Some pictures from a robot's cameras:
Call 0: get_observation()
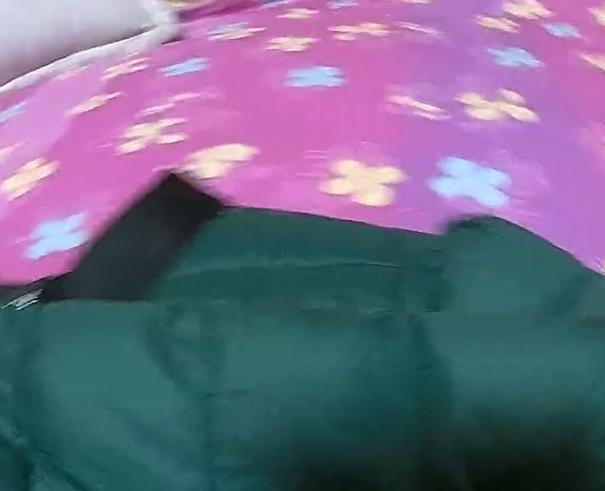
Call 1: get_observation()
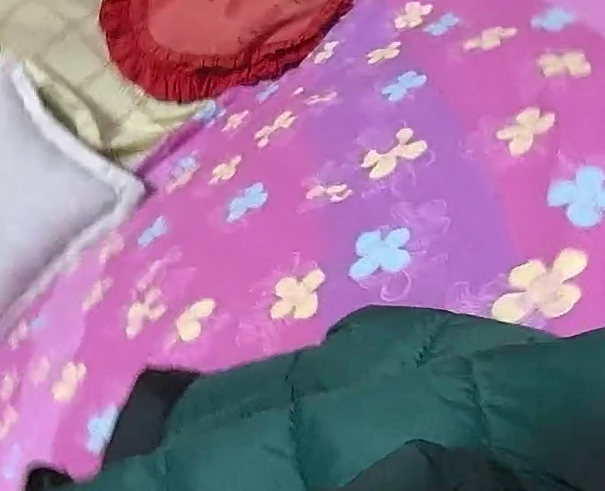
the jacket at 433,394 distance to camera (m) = 0.15
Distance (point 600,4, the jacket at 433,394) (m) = 0.37
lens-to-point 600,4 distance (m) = 0.34
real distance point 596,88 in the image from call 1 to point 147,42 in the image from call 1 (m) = 0.69
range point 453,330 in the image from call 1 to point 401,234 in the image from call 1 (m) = 0.11
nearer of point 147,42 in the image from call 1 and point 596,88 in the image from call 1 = point 596,88 in the image from call 1
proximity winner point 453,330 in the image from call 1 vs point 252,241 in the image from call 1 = point 453,330 in the image from call 1
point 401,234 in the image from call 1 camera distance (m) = 0.28
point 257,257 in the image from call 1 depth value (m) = 0.35
